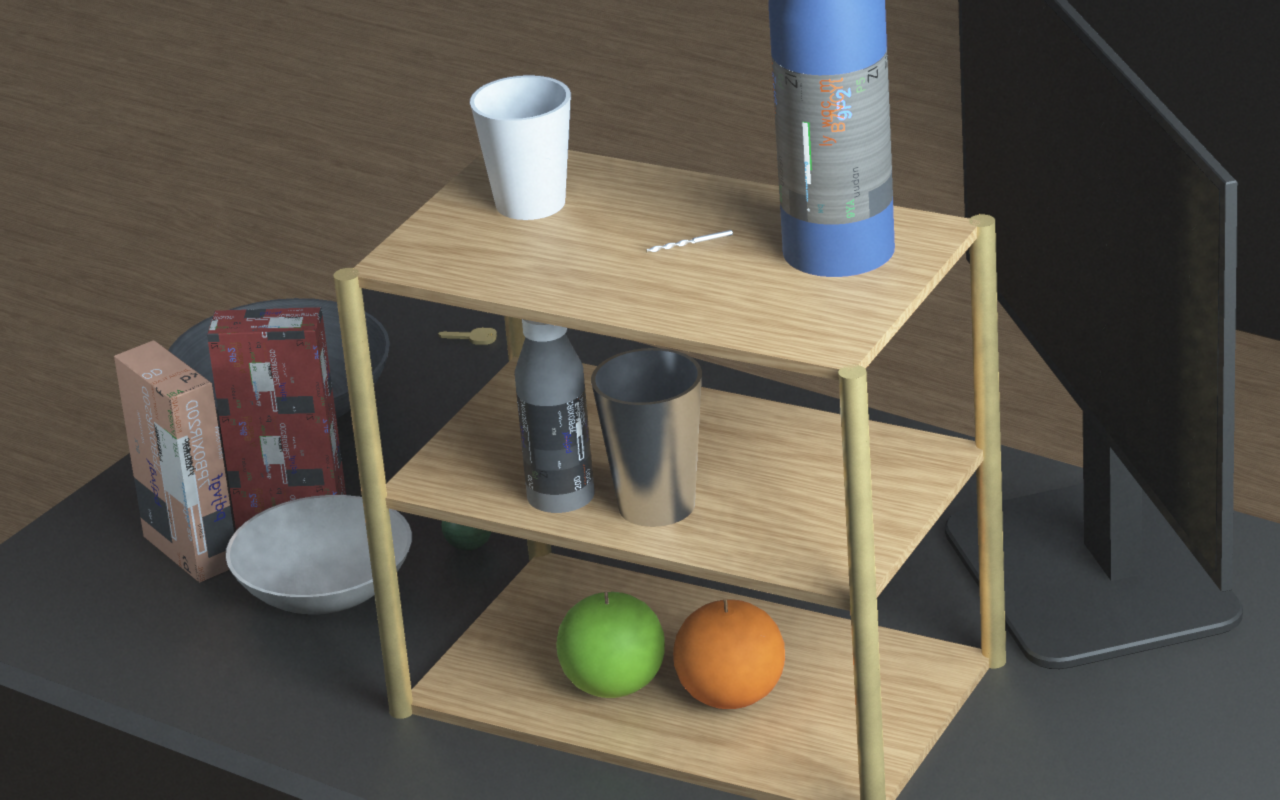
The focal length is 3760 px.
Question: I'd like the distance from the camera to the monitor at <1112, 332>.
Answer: 2.67 m

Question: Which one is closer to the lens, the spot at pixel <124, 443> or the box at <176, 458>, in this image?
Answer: the box at <176, 458>

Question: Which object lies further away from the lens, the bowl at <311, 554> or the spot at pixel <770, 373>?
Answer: the spot at pixel <770, 373>

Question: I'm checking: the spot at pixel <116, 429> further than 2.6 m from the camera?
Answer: yes

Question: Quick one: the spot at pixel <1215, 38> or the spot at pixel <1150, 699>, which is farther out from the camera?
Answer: the spot at pixel <1215, 38>

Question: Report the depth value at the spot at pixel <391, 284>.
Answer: 2.56 m

